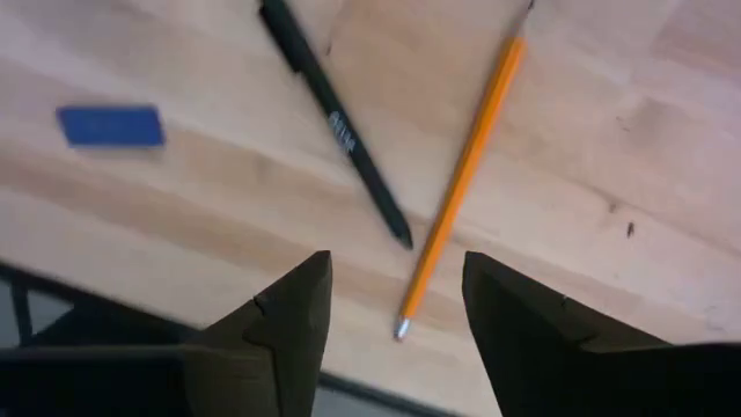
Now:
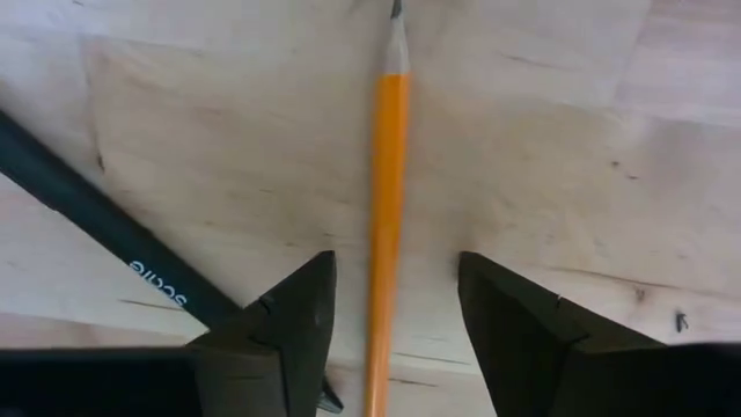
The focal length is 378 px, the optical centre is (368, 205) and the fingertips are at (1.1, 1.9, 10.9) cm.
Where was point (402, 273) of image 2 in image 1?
[482, 163]
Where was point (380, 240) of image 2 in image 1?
[476, 142]
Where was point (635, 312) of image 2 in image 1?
[605, 217]
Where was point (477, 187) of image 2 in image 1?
[538, 116]
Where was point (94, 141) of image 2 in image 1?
[330, 37]
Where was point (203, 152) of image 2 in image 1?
[391, 57]
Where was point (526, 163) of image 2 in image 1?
[570, 106]
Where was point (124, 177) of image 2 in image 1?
[339, 62]
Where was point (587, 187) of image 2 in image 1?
[599, 129]
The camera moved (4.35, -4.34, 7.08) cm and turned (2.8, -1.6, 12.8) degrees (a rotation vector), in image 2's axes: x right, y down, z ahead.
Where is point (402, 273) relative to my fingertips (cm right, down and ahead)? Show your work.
Match in image 1: (482, 163)
Lens distortion: small
Without the rotation = (482, 163) rotated by (-2.8, 1.6, -12.8) degrees = (483, 156)
Parallax in y = 156 - 273 = -117 px
Pixels from centre = 156 - 205 = -49 px
Depth = (focal length × move down - pixels from centre × move ahead) / parallax = (378 × (-4.34) - (-49) × 7.08) / (-117) = (-1640.52 - (-346.92)) / (-117) = -1293.6 / (-117) = 11.1 cm
Right of the camera = (x - centre x) × depth / focal length = (402 - 368) × 11.1 / 378 = 1.0 cm
Down from the camera = (y - centre y) × depth / focal length = (273 - 205) × 11.1 / 378 = 2.0 cm
From the fingertips = (right, down, depth) - fingertips = (1.0, 2.0, 11.1) - (1.1, 1.9, 10.9) = (-0.1, 0.1, 0.2) cm
Between the fingers? yes
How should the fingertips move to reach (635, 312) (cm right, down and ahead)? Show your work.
Match in image 1: (605, 217)
Lens distortion: small
Without the rotation = (605, 217) rotated by (-2.8, 1.6, -12.8) degrees = (618, 181)
Parallax in y = 181 - 312 = -131 px
Pixels from centre = 181 - 205 = -24 px
Depth = (focal length × move down - pixels from centre × move ahead) / parallax = (378 × (-4.34) - (-24) × 7.08) / (-131) = (-1640.52 - (-169.92)) / (-131) = -1470.6 / (-131) = 11.2 cm
Right of the camera = (x - centre x) × depth / focal length = (635 - 368) × 11.2 / 378 = 7.9 cm
Down from the camera = (y - centre y) × depth / focal length = (312 - 205) × 11.2 / 378 = 3.2 cm
From the fingertips = (right, down, depth) - fingertips = (7.9, 3.2, 11.2) - (1.1, 1.9, 10.9) = (6.8, 1.3, 0.3) cm
Between the fingers? no
